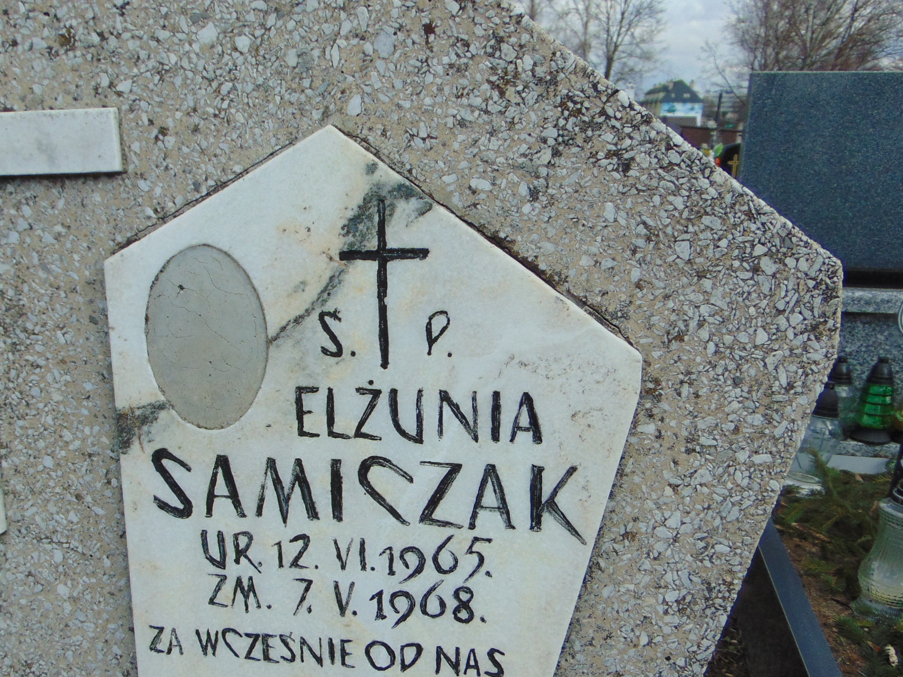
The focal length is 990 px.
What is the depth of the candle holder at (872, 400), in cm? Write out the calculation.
Opposite edges: (881, 357), (870, 444)
Real size ≈ 23.5 cm
Apparent size = √((881 - 870)² + (444 - 357)²) = 88 px
Distance = focal length · real size / apparent size = 990 · 23.5 / 88 = 264.4 cm
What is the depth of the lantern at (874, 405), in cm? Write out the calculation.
Opposite edges: (889, 360), (868, 444)
Real size ≈ 23.4 cm
Apparent size = √((889 - 868)² + (444 - 360)²) = 87 px
Distance = focal length · real size / apparent size = 990 · 23.4 / 87 = 266.3 cm
